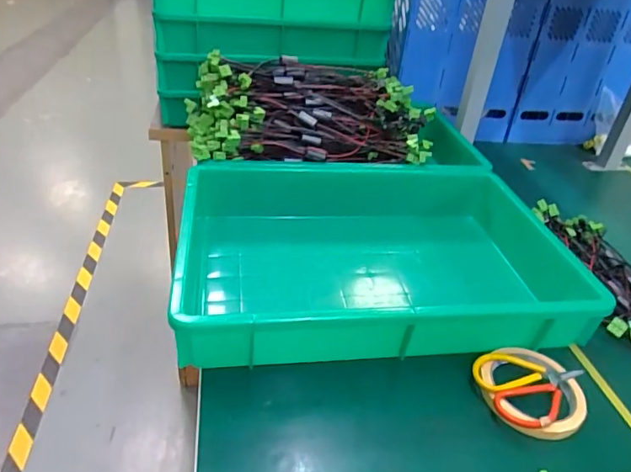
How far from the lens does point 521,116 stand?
3.346ft

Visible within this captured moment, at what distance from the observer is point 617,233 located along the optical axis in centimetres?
80.8

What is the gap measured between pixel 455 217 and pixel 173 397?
1039mm

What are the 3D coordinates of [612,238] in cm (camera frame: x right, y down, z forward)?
(48.8, 0.4, 78.7)

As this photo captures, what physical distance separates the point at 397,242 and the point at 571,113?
0.642 metres

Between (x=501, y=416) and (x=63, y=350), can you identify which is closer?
(x=501, y=416)

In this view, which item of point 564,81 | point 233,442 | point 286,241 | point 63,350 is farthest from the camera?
point 63,350

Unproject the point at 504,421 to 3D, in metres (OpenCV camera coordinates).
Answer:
(0.171, 0.168, 0.445)

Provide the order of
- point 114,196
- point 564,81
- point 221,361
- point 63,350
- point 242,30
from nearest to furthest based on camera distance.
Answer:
point 221,361 → point 242,30 → point 564,81 → point 63,350 → point 114,196

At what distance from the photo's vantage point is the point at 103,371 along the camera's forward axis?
58.65 inches

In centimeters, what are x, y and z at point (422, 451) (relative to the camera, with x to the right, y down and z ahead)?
(9.2, 18.5, 42.4)

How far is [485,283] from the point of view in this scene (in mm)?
646

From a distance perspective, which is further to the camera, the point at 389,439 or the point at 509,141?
the point at 509,141

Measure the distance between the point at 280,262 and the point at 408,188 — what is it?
0.223 m

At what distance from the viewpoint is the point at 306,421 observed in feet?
1.417

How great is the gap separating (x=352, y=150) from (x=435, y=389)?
371mm

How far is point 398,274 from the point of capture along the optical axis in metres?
0.623

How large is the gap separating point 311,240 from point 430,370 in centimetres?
23.7

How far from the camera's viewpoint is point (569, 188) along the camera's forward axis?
923mm

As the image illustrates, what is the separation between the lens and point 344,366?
1.587 feet

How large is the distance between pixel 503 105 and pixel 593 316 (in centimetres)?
63.6

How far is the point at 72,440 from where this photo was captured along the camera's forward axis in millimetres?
1284

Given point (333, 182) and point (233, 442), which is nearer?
point (233, 442)
